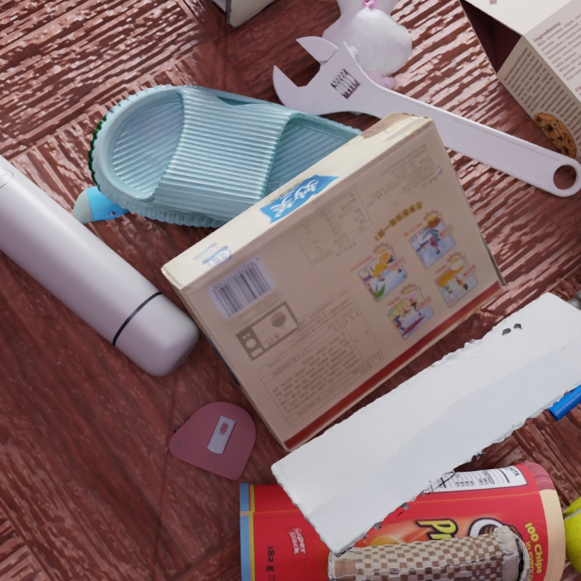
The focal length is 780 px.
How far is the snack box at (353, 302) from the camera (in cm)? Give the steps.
Endpoints: (217, 354), (462, 189)
Actual size: about 21.1 cm
Size in pixels = sqrt((462 - 217)^2 + (354 - 189)^2) = 295 px
Distance from the camera = focal length * actual size / size in pixels = 780 * 21.1 / 295 = 55.8 cm
